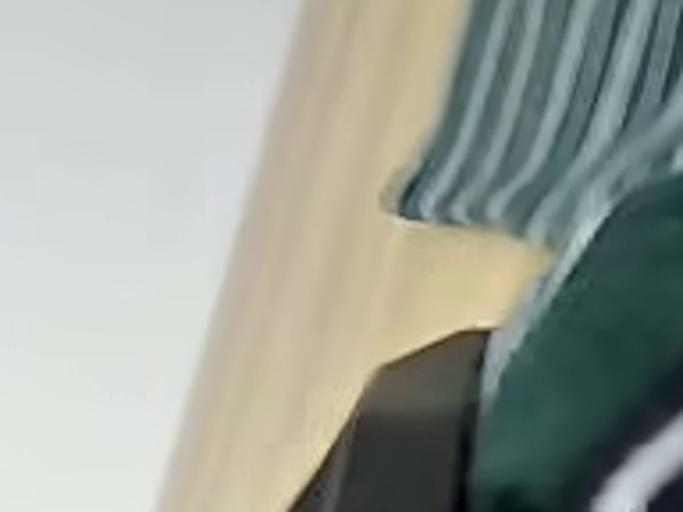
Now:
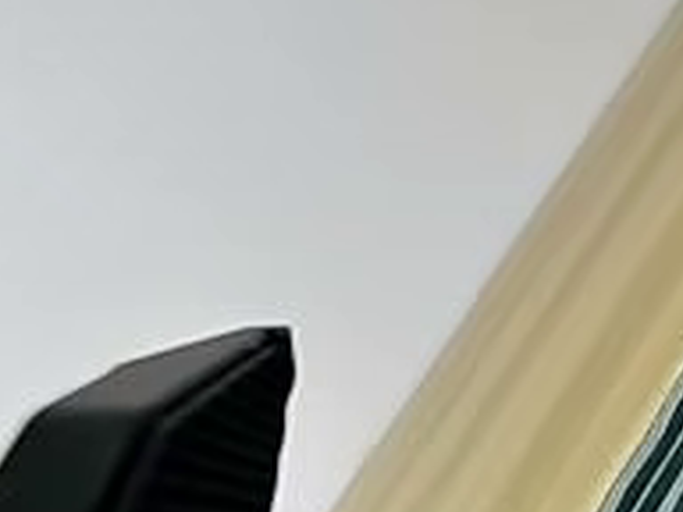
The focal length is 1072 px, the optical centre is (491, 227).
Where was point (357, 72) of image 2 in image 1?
out of view
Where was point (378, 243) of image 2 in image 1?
out of view
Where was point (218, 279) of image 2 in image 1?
out of view
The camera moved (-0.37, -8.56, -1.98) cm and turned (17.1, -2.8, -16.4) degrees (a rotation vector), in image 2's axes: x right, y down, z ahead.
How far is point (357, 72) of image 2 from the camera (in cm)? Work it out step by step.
Same point in image 1: out of view, so can't triangulate
Depth by eye ~ 70.4 cm
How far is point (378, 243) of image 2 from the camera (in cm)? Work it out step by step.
Same point in image 1: out of view, so can't triangulate
Depth by eye ~ 70.1 cm
